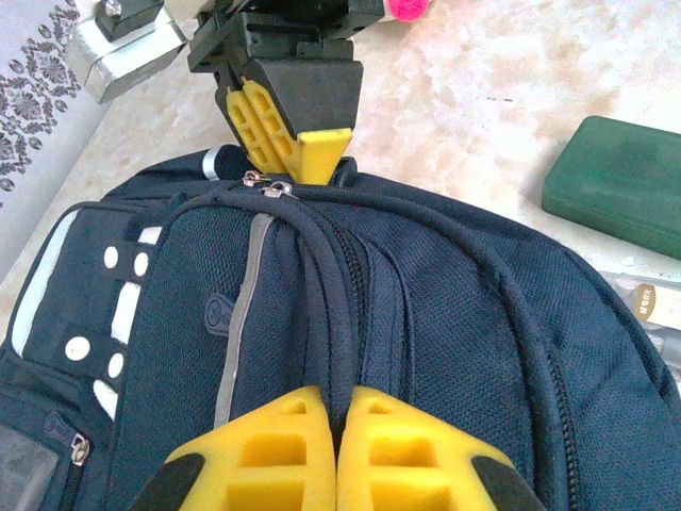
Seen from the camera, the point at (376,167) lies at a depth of 35.2 centimeters.
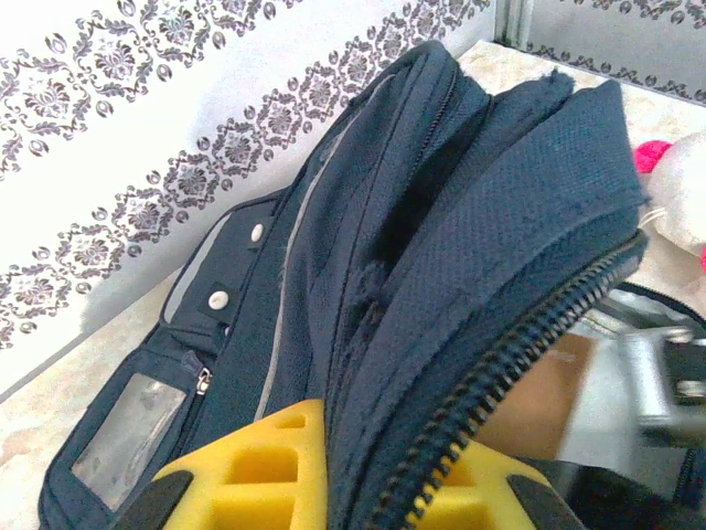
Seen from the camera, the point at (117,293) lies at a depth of 45.8 centimeters.
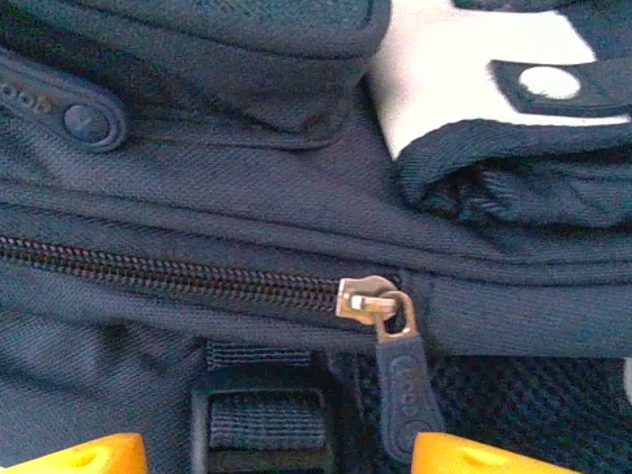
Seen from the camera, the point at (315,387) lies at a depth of 12.0 centimeters.
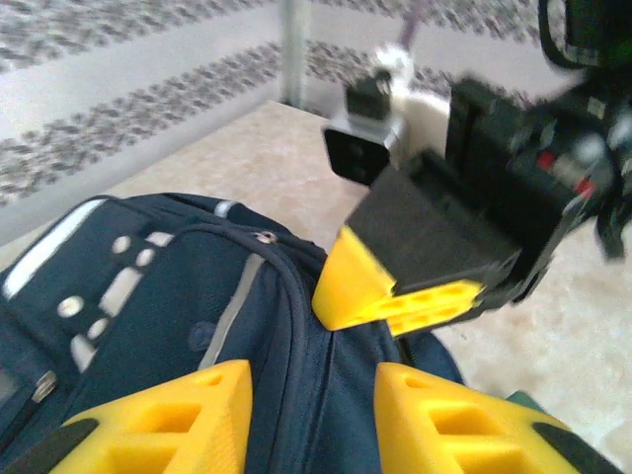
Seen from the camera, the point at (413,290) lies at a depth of 13.6 centimeters.
